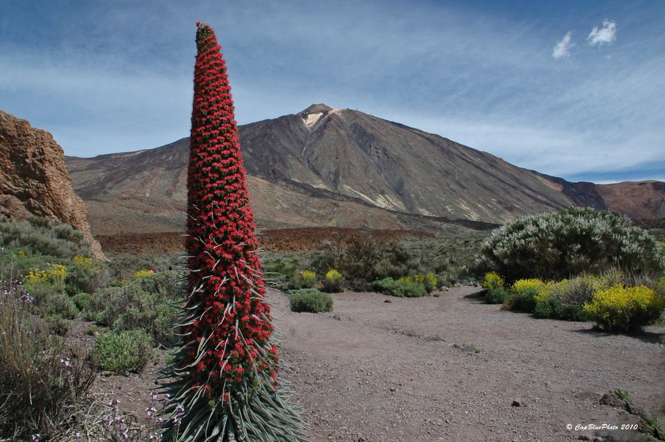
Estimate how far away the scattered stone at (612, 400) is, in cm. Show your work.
Opposite edges: (600, 398), (625, 403)
Real span: about 23.2 cm
Span in pixels = sqrt((625 - 600)^2 + (403 - 398)^2) = 25 px
Focal length: about 440 px
Distance = focal length * real span / span in pixels = 440 * 23.2 / 25 = 408.3 cm
